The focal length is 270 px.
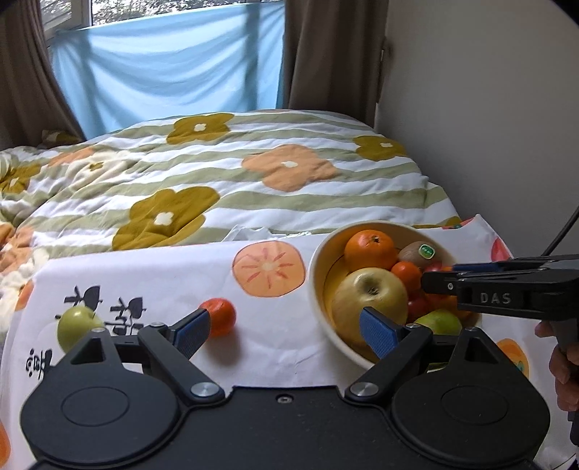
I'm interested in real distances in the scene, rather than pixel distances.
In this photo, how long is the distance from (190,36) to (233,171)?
0.961 meters

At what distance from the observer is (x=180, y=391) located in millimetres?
61

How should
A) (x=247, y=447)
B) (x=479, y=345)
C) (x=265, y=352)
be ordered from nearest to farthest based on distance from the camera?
1. (x=247, y=447)
2. (x=479, y=345)
3. (x=265, y=352)

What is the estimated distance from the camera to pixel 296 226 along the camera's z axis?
632mm

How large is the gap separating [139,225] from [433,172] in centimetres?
109.7

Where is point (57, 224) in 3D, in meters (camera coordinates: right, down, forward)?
(-0.707, -0.081, 0.614)

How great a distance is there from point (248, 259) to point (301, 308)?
0.089 meters

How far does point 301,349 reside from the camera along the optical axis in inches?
9.54

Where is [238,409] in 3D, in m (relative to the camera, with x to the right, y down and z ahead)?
(-0.011, 0.038, 0.056)

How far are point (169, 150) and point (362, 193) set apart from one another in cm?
69.1

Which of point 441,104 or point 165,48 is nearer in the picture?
point 441,104

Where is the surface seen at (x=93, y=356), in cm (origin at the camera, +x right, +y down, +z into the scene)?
(-7.2, 4.0, 7.7)

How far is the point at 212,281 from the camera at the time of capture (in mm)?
290

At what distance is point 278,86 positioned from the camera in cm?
132.6

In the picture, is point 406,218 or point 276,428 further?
point 406,218

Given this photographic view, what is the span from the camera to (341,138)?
98.6 centimetres

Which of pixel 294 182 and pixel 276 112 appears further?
pixel 276 112

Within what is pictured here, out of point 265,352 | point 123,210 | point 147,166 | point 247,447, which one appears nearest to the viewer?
point 247,447

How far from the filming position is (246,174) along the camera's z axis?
0.763 m

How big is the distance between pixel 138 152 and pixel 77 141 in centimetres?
69.4

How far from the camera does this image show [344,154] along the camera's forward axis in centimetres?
89.3

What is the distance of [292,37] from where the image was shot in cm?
104.2

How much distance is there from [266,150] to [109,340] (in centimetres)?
87.6
